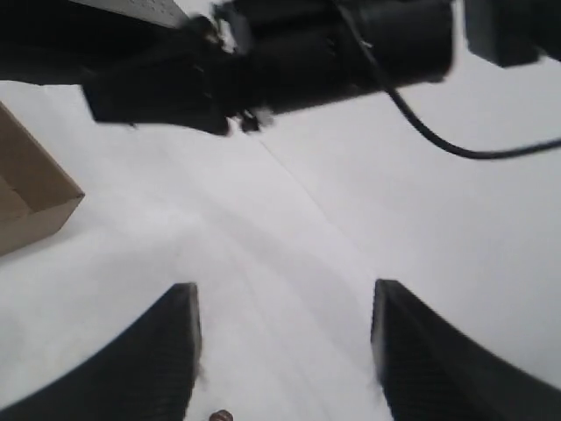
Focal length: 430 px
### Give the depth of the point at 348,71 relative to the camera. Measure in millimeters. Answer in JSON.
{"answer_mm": 214}

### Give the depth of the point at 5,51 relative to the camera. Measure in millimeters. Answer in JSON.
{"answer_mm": 457}

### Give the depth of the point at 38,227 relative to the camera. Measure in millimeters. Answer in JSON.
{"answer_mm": 314}

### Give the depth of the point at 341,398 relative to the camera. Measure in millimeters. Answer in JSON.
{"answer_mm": 443}

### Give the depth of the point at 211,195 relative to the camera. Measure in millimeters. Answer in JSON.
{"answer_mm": 528}

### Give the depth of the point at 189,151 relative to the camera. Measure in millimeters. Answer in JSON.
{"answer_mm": 562}

